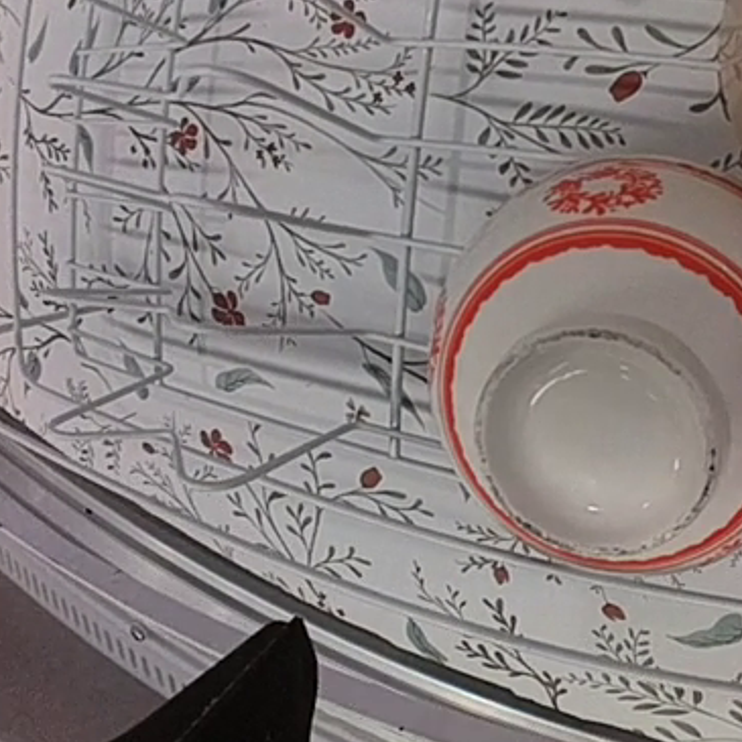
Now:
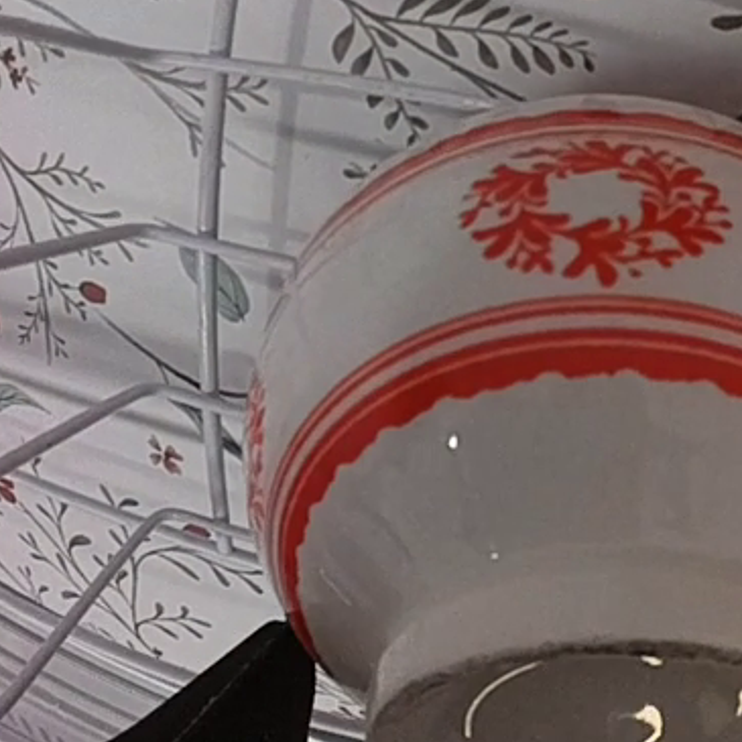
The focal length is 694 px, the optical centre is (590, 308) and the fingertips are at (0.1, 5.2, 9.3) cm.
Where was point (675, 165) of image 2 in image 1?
[642, 173]
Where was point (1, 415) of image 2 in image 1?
[234, 394]
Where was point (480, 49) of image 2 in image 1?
[561, 137]
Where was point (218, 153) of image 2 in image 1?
[413, 199]
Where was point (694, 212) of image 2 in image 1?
[645, 188]
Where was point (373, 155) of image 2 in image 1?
[502, 201]
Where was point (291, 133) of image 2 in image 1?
[456, 190]
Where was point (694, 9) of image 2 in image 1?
[678, 102]
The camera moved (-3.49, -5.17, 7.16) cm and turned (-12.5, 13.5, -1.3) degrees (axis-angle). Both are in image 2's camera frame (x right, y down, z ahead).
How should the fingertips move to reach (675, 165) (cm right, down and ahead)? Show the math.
Same point in image 1: (642, 173)
Lens distortion: small
With the camera's turn undone = (642, 173) rotated by (12.5, -13.5, 1.3) degrees = (480, 3)
Parallax in x = 480 - 675 = -195 px
Pixels from centre = 480 - 590 = -110 px
Depth = (focal length · move right - pixels from centre · move ahead) / parallax = (694 · (-3.49) - (-110) · 7.16) / (-195) = (-2422.06 - (-787.6)) / (-195) = -1634.46 / (-195) = 8.4 cm
Right of the camera = (x - centre x) · depth / focal length = (675 - 590) · 8.4 / 694 = 1.0 cm
Down from the camera = (y - centre y) · depth / focal length = (165 - 308) · 8.4 / 694 = -1.7 cm
Offset = (right, down, depth) - fingertips = (1.0, -1.7, 8.4) - (0.1, 5.2, 9.3) = (0.9, -6.9, -0.9) cm
Between the fingers? no
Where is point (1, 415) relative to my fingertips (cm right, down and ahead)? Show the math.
Same point in image 1: (234, 394)
Lens distortion: too large to triangulate
Depth ≈ 14.6 cm
Right of the camera ≈ -16.8 cm
Down from the camera ≈ 3.0 cm
Offset = (right, down, depth) - fingertips = (-16.8, 3.0, 14.6) - (0.1, 5.2, 9.3) = (-16.9, -2.2, 5.3) cm
Between the fingers? no
